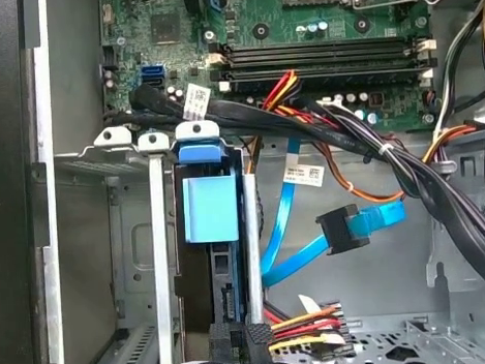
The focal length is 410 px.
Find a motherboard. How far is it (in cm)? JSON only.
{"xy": [221, 12], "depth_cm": 30.6}
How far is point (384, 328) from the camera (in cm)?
30.9
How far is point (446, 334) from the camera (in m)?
0.294
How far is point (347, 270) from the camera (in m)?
0.316
